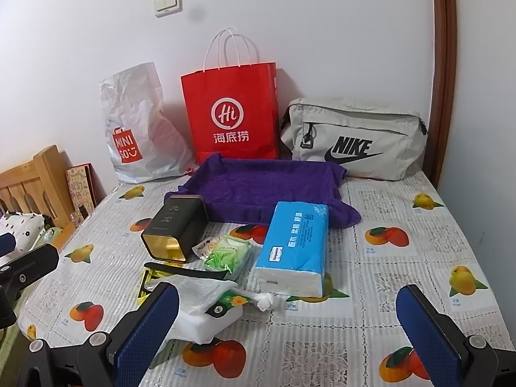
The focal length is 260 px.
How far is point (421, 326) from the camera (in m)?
0.082
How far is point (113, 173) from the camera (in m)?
0.842
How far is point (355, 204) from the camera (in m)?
0.529
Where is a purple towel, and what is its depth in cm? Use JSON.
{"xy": [239, 190], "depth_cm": 58.7}
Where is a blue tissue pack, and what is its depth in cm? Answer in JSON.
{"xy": [290, 263], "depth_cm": 33.0}
